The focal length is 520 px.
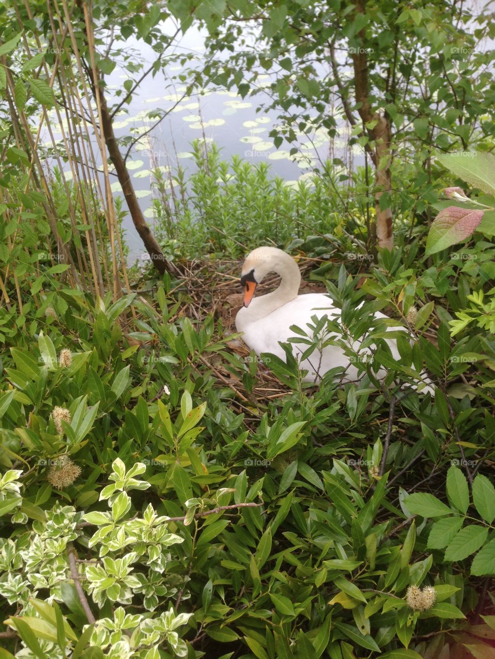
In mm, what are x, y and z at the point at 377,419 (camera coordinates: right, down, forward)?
(352, 244, 1413)

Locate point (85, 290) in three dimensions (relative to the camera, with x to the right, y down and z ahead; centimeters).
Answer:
(-56, -13, 181)

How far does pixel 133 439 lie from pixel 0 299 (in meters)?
0.88

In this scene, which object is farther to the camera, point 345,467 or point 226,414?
point 226,414

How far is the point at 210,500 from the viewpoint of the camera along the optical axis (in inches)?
34.5

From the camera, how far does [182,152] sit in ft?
13.7

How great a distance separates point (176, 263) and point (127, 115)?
9.55 feet

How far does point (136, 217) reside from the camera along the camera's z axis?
96.8 inches

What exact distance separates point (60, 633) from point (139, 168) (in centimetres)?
438

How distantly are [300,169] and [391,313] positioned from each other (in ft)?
7.34

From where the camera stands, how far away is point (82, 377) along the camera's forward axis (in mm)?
1087

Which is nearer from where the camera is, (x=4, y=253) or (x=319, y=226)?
(x=4, y=253)

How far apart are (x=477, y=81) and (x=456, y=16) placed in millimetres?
253

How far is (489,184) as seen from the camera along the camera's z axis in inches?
22.1

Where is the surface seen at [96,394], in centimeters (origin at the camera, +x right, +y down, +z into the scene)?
(-31, 13, 106)

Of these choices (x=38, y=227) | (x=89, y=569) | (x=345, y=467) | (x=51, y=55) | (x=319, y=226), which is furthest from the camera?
(x=319, y=226)

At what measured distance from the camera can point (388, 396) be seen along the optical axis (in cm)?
125

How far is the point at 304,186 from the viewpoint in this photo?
3045 millimetres

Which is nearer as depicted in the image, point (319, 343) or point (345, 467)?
point (345, 467)

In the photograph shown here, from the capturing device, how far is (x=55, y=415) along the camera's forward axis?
0.89 metres

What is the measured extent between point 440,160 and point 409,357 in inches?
25.6

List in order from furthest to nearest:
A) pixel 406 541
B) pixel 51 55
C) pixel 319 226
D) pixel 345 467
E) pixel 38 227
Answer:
1. pixel 319 226
2. pixel 51 55
3. pixel 38 227
4. pixel 345 467
5. pixel 406 541

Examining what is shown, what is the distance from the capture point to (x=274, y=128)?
229cm
